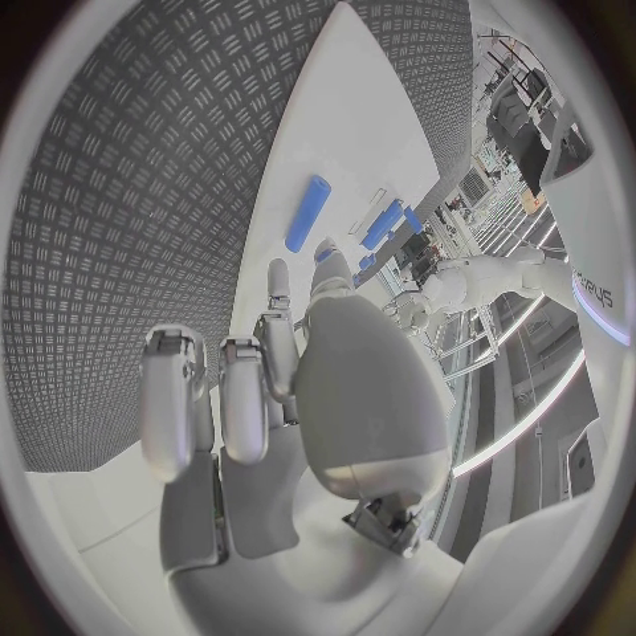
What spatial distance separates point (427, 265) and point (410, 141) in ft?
6.364

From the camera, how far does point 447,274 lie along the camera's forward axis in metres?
0.370

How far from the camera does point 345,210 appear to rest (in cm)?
16.2

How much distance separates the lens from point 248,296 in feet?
0.573

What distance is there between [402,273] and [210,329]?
2.167 metres

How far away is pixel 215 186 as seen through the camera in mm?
73

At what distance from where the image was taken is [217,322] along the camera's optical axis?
0.580 ft

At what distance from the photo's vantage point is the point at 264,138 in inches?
2.77

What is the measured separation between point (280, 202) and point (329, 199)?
48 mm

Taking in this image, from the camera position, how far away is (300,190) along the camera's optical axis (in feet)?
0.353

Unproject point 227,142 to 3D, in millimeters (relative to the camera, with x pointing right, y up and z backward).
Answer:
(-38, 63, -60)

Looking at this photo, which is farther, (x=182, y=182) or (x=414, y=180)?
(x=414, y=180)

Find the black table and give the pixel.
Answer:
[159, 174]

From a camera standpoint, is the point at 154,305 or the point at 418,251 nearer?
the point at 154,305

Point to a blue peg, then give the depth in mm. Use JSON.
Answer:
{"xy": [308, 213], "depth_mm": 111}

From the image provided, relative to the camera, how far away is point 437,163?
0.217 metres

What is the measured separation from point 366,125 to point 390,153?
2.08 inches

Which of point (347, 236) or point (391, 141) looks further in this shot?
point (347, 236)

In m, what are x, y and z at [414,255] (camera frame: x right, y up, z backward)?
(1.131, 0.549, -1.736)

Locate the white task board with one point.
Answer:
[359,119]
